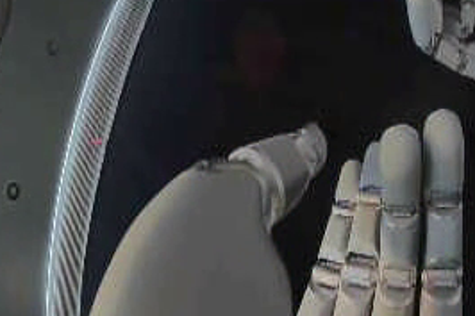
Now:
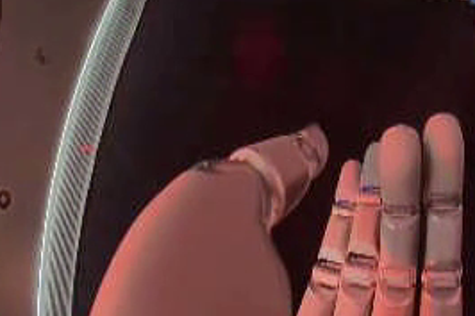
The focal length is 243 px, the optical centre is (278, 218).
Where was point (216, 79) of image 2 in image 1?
[228, 75]
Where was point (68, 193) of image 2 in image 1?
[77, 188]
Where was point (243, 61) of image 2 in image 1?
[255, 57]
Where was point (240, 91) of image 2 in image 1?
[251, 87]
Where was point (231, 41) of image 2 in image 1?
[242, 37]
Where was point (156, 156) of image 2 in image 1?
[166, 151]
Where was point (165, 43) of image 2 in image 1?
[175, 39]
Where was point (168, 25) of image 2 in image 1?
[178, 21]
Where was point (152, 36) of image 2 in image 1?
[162, 31]
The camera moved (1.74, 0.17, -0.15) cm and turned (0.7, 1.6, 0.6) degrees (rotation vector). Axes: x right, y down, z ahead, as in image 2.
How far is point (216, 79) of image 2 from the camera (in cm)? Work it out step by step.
Match in image 1: (228, 75)
Lens distortion: too large to triangulate
Depth by eye ≈ 92.6 cm
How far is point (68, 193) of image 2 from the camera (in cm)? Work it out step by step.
Match in image 1: (77, 188)
Lens distortion: too large to triangulate
Depth by eye ≈ 107.1 cm
